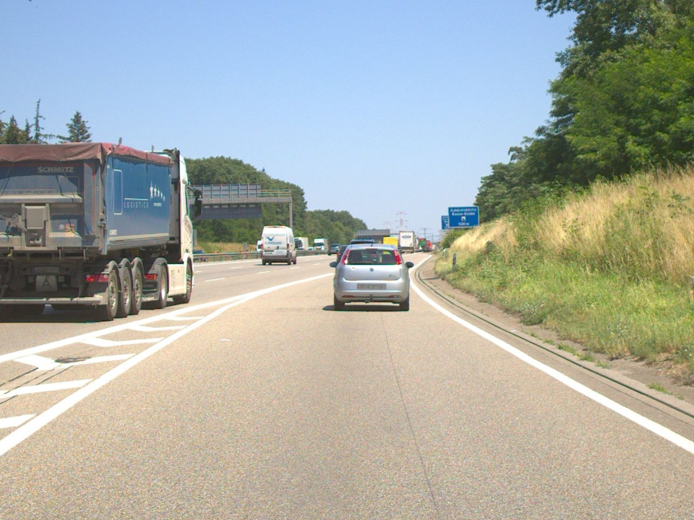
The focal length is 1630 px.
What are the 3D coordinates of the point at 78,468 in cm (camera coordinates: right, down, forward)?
(-173, 133, 1049)

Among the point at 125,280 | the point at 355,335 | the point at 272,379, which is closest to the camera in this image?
the point at 272,379

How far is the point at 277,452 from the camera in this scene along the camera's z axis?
11118 millimetres

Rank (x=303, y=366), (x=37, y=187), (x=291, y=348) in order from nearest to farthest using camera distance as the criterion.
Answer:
(x=303, y=366), (x=291, y=348), (x=37, y=187)

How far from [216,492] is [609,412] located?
512cm

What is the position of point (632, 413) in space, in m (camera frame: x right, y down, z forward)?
(2.41, 1.28, 13.68)

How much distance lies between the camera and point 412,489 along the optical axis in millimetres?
9647

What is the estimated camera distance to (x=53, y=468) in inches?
411

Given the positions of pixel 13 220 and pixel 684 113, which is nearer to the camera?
pixel 13 220

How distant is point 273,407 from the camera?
1403 centimetres

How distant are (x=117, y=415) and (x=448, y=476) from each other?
4.12 m

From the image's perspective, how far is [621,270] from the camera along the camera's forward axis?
3057cm

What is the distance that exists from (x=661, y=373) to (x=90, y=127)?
565 inches

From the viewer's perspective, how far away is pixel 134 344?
21183 mm

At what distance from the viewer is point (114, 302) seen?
1181 inches

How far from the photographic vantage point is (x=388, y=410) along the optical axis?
45.7 ft

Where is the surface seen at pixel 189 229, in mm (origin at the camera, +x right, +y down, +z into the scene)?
(-3724, -718, 38705)

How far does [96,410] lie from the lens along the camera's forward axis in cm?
1381

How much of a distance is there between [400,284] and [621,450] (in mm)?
22790

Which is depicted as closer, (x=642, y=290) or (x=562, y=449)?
(x=562, y=449)

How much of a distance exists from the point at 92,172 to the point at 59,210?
3.06 ft

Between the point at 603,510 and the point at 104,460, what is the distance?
3.55 m

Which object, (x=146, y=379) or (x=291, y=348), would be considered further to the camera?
(x=291, y=348)
